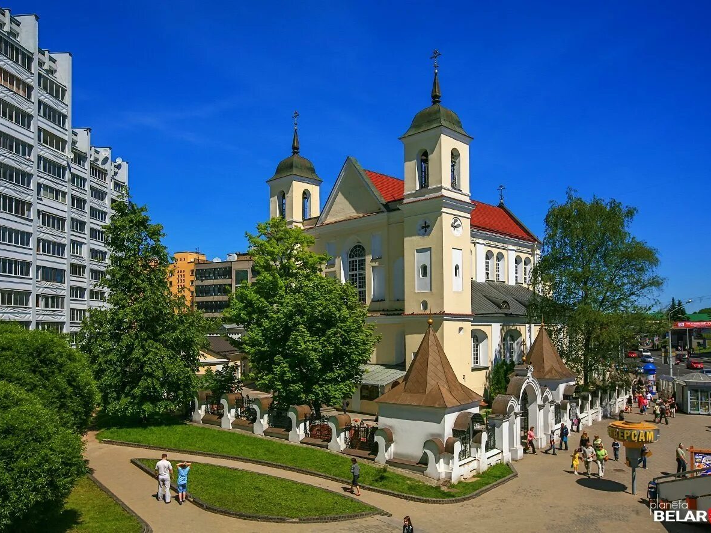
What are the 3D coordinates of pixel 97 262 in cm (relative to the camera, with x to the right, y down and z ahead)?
(-2564, -36, 5629)

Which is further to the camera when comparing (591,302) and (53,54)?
(53,54)

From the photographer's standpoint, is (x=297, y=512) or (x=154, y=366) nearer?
(x=297, y=512)

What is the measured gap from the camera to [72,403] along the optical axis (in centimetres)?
1624

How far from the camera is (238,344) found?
3291cm

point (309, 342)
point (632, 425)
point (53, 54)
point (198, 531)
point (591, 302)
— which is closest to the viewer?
point (198, 531)

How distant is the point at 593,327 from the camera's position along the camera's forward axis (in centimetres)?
3510

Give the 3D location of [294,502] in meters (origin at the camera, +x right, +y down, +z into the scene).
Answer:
(-1.89, 7.33, 17.73)

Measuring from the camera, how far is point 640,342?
38.1m

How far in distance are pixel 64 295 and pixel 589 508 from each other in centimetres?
4347

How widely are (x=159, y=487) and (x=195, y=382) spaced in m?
10.8

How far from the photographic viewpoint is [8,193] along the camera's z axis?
39.3 meters

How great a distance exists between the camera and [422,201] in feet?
111

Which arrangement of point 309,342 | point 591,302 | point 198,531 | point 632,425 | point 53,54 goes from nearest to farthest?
point 198,531 → point 632,425 → point 309,342 → point 591,302 → point 53,54

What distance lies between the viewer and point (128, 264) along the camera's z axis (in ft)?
91.5

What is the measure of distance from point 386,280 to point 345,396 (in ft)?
40.1

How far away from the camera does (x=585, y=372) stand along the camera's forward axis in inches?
1444

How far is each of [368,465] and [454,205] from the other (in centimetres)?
1746

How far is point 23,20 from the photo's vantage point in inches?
1741

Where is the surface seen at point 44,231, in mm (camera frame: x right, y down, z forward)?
(-24669, -2818, 44965)

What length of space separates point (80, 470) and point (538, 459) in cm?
1888

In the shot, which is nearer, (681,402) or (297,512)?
(297,512)

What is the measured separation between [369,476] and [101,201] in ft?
166
